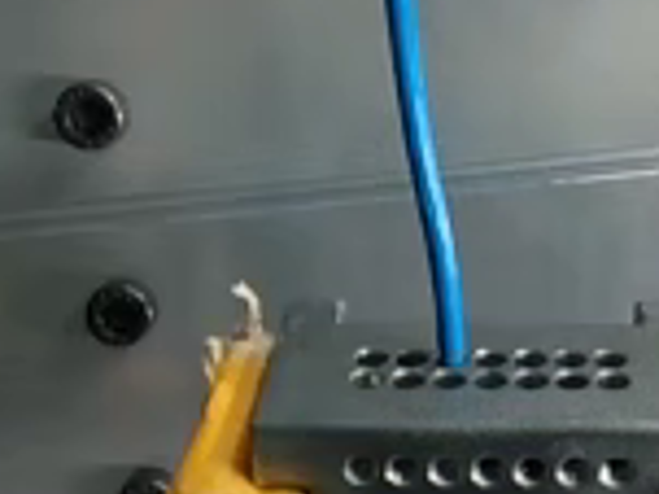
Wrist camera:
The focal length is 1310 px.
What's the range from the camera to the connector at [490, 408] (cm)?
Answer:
Approx. 11.2 cm
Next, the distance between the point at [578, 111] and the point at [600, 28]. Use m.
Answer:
Approx. 0.013 m
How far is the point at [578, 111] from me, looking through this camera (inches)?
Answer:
Approx. 7.6 in
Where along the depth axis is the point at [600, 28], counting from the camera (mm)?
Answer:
Approx. 189 mm
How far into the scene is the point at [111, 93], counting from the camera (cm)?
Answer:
Approx. 19.6 cm
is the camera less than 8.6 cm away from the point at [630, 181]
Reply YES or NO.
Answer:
NO
